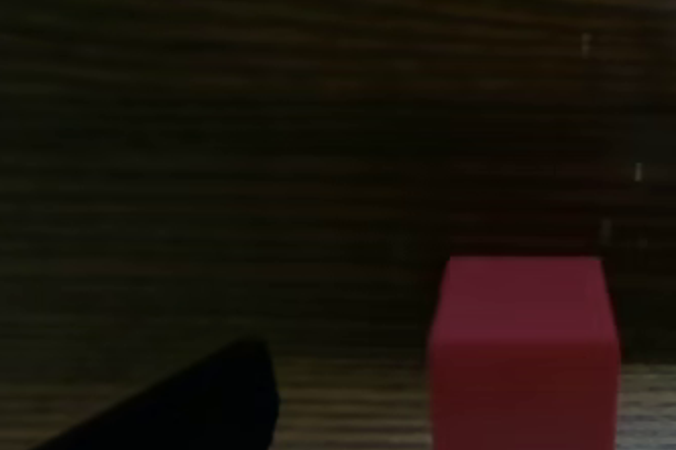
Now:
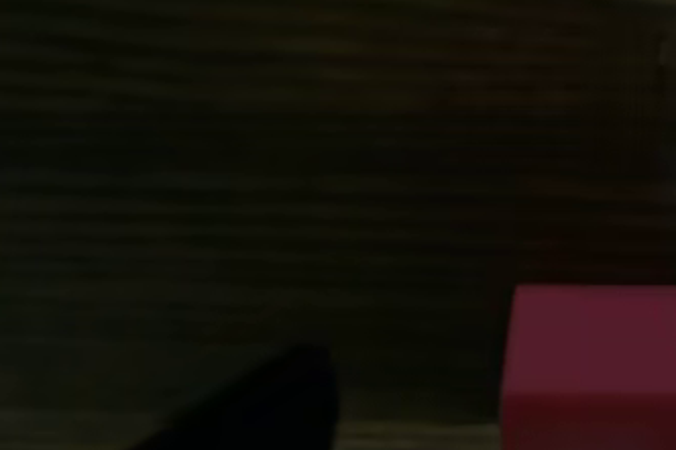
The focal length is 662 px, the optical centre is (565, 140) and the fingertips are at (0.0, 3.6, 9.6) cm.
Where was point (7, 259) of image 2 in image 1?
out of view
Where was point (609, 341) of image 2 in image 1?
[532, 301]
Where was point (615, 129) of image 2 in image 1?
[541, 113]
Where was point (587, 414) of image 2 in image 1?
[505, 360]
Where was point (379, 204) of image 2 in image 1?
[323, 182]
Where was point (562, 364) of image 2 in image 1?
[485, 320]
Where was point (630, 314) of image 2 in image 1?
[554, 280]
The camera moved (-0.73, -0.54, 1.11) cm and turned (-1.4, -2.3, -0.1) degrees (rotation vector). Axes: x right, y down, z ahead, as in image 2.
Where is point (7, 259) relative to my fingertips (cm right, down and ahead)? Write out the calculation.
Same point in image 1: out of view, so can't triangulate
Estimated depth ≈ 10.4 cm
Right of the camera = (x - centre x) × depth / focal length = (7 - 565) × 10.4 / 662 = -8.8 cm
Down from the camera = (y - centre y) × depth / focal length = (259 - 140) × 10.4 / 662 = 1.9 cm
From the fingertips = (right, down, depth) - fingertips = (-8.8, 1.9, 10.4) - (0.0, 3.6, 9.6) = (-8.8, -1.7, 0.8) cm
Between the fingers? no
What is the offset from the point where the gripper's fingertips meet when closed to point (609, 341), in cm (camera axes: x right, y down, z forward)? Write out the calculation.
Same point in image 1: (532, 301)
Lens distortion: small
With the camera's turn undone = (532, 301) rotated by (1.4, 2.3, 0.1) degrees = (558, 284)
Disparity in y = 284 - 341 = -57 px
Pixels from centre = 284 - 140 = 144 px
Depth = (focal length × move down - pixels from centre × move ahead) / disparity = (662 × (-0.54) - 144 × 1.11) / (-57) = (-357.48 - 159.84) / (-57) = -517.32 / (-57) = 9.1 cm
Right of the camera = (x - centre x) × depth / focal length = (609 - 565) × 9.1 / 662 = 0.6 cm
Down from the camera = (y - centre y) × depth / focal length = (341 - 140) × 9.1 / 662 = 2.8 cm
From the fingertips = (right, down, depth) - fingertips = (0.6, 2.8, 9.1) - (0.0, 3.6, 9.6) = (0.6, -0.8, -0.5) cm
Between the fingers? yes
